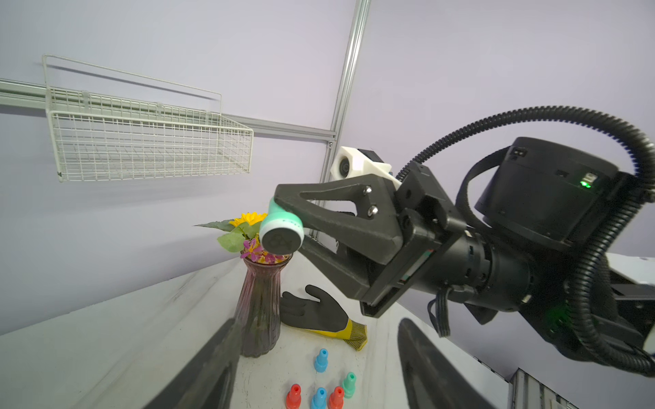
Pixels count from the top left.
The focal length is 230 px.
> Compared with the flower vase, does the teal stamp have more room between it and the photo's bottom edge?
Yes.
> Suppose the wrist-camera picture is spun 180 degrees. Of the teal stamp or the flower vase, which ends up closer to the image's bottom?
The teal stamp.
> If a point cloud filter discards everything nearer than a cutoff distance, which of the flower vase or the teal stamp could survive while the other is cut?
The flower vase.
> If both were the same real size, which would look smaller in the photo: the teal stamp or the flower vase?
The flower vase.
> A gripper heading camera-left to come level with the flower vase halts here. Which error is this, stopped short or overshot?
Stopped short.
